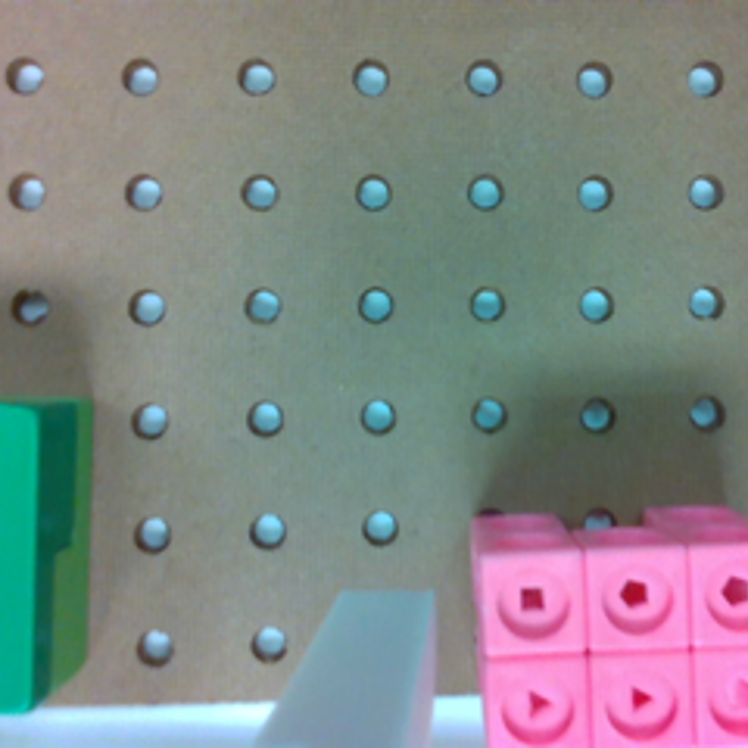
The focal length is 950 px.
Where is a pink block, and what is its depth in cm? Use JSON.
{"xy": [634, 565], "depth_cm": 18.0}
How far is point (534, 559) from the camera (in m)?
0.179
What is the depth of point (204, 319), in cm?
21.4
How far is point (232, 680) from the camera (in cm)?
21.6
